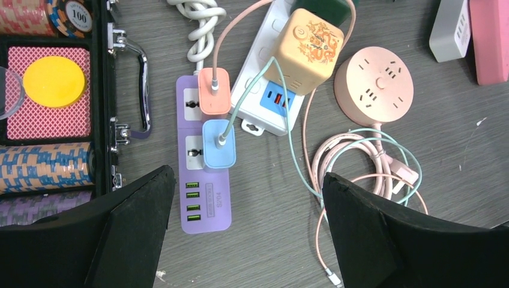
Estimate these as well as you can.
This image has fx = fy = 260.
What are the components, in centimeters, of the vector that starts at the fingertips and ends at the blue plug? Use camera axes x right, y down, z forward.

(-2.6, -1.0, 7.0)

